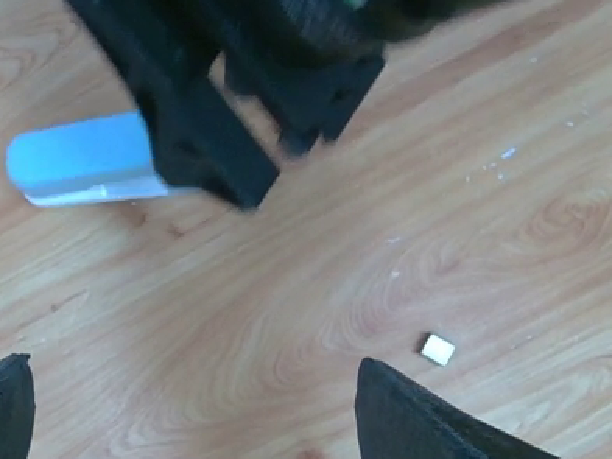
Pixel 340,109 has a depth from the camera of 25 cm.
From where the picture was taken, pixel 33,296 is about 34 cm away.
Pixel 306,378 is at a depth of 36 cm.
